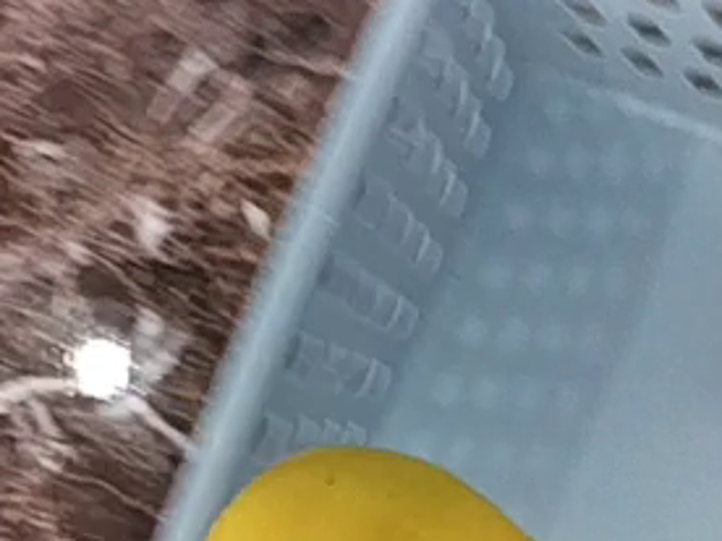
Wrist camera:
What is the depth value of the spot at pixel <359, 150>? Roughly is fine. 14 centimetres.
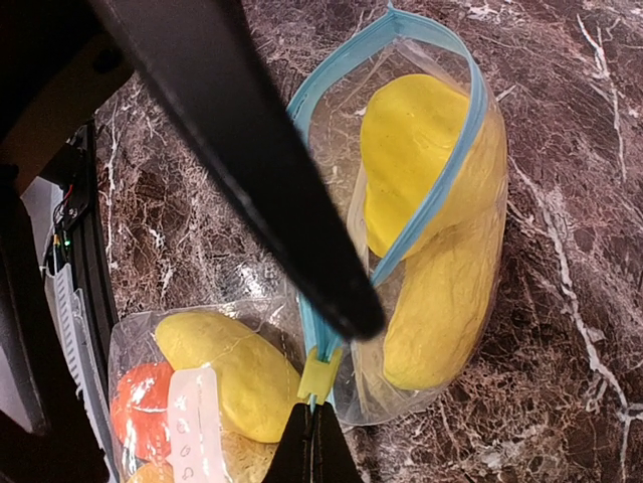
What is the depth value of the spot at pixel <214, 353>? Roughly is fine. 19 centimetres.
